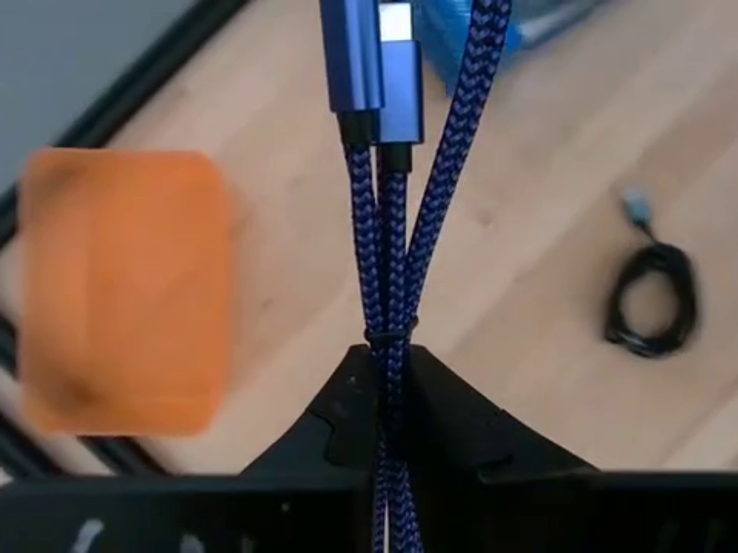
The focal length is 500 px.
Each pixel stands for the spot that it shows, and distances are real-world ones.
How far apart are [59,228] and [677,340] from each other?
46.3 centimetres

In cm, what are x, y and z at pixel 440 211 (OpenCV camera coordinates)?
(1.3, -1.2, 9.0)

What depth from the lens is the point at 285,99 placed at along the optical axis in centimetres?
38.3

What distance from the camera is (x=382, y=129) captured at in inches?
3.29

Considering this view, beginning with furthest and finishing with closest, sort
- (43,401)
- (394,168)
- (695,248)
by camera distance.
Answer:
1. (695,248)
2. (43,401)
3. (394,168)

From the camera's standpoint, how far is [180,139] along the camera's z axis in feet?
1.24

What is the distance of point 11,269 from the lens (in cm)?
37.4

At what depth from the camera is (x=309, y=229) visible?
0.39 meters

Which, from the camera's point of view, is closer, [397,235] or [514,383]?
[397,235]

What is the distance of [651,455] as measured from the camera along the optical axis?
0.40m

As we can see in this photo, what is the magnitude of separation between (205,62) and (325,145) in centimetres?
11.2

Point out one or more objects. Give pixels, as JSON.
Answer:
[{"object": "blue-purple cable", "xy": [386, 231]}]

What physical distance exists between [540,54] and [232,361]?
34.0 centimetres

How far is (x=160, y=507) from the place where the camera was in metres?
0.03

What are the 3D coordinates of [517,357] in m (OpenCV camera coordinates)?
(0.117, 0.064, 0.397)

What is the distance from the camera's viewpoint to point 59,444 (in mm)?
377

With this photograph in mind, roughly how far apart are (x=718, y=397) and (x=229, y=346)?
0.39 m

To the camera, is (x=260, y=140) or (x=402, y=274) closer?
(x=402, y=274)
